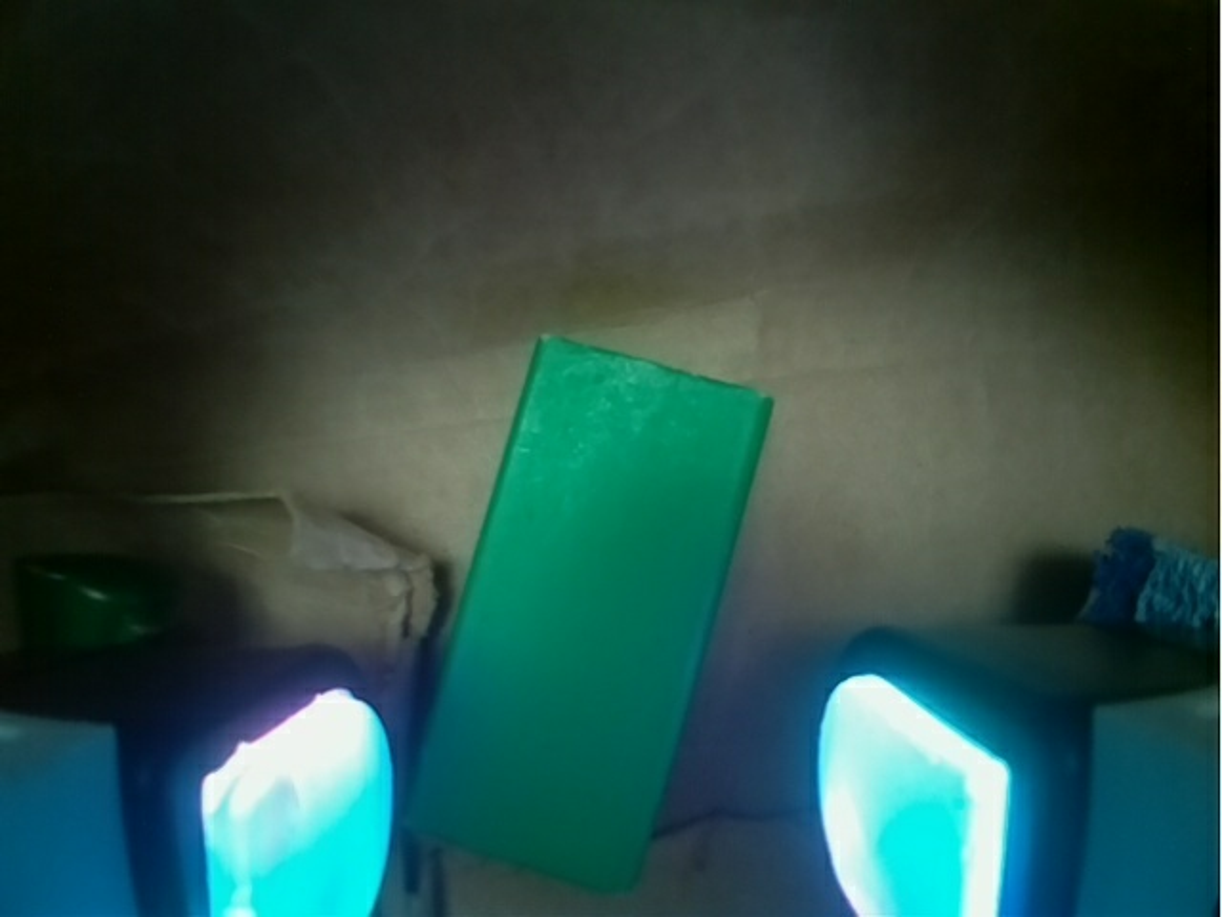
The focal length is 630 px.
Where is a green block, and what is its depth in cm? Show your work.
Position in the image: (594, 612)
Opposite edges: (513, 862), (659, 366)
Size in pixels = sqrt((659 - 513)^2 + (862 - 366)^2) = 517 px
True size ≈ 5.9 cm
Depth = focal length * true size / size in pixels = 630 * 5.9 / 517 = 7.2 cm
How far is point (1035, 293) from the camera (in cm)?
7.6
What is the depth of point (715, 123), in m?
0.068
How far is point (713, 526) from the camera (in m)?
0.070
